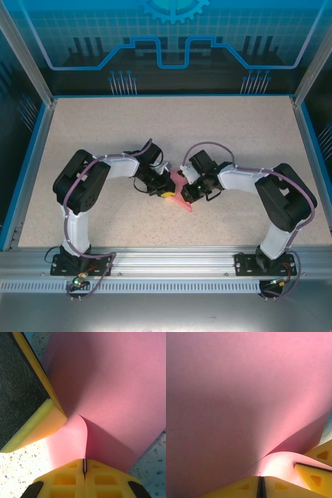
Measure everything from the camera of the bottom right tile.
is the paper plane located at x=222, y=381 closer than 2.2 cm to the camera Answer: No
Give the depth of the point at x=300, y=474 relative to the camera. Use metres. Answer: About 0.110 m.
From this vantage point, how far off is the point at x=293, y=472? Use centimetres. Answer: Roughly 12.2 cm from the viewpoint.
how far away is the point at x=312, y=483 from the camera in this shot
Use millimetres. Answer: 103 mm from the camera.
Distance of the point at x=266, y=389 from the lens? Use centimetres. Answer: Somewhere near 6.7 cm.
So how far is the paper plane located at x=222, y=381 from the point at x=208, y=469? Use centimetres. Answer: Close to 3.1 cm.
